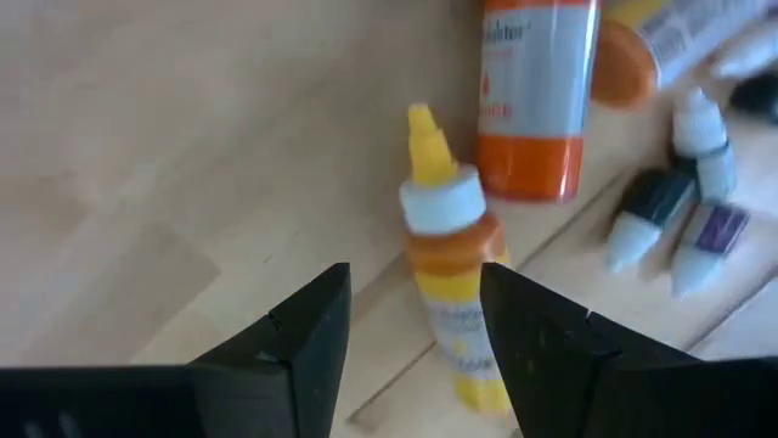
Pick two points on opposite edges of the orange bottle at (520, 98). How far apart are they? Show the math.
True size ≈ 3.3 cm
Endpoints: (480, 97), (586, 102)
Size in pixels = √((586 − 480)² + (102 − 97)²) = 106 px
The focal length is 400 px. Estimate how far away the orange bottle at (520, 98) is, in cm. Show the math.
Distance = focal length × true size / size in pixels = 400 × 3.3 / 106 = 12.5 cm
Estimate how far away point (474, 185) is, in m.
0.131
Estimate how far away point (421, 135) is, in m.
0.129
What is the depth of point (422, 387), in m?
0.184
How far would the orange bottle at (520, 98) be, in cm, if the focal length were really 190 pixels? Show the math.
Distance = focal length × true size / size in pixels = 190 × 3.3 / 106 = 5.9 cm
